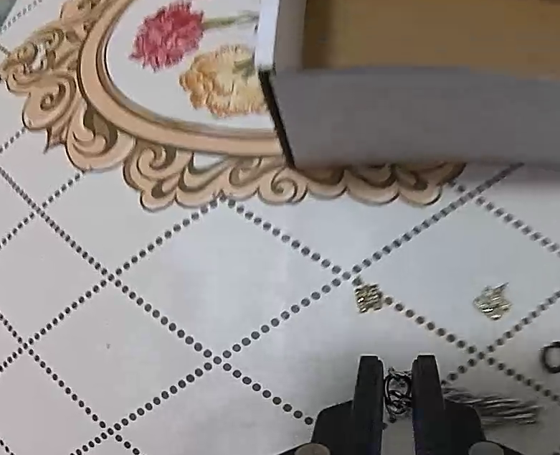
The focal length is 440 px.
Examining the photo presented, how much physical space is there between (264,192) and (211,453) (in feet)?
0.364

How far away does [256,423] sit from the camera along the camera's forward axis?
163 millimetres

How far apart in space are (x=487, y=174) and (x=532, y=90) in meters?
0.062

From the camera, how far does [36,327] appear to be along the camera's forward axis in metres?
0.190

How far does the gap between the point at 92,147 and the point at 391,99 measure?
0.154m

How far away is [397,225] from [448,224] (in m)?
0.021

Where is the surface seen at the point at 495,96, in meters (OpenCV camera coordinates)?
(0.067, -0.044, 0.125)

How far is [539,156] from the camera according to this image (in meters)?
0.161

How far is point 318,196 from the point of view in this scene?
18.4cm

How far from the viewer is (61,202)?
8.10 inches

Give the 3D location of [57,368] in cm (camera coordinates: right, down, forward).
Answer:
(-11.0, 6.2, 18.3)

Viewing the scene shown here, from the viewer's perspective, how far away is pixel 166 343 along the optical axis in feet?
0.582

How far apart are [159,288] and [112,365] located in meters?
0.041

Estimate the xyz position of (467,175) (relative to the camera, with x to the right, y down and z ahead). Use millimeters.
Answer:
(79, -23, 176)

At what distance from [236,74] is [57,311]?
14.2 centimetres

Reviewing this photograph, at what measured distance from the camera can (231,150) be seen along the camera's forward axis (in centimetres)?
19.6

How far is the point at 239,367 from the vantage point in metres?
0.170

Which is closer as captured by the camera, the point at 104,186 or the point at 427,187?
the point at 427,187

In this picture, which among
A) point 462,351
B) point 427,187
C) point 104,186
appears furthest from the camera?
point 104,186

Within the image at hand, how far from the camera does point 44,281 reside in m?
0.196

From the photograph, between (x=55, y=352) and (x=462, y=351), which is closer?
(x=462, y=351)

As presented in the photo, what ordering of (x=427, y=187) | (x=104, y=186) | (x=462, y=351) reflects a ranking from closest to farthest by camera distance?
1. (x=462, y=351)
2. (x=427, y=187)
3. (x=104, y=186)

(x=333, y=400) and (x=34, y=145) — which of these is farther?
(x=34, y=145)
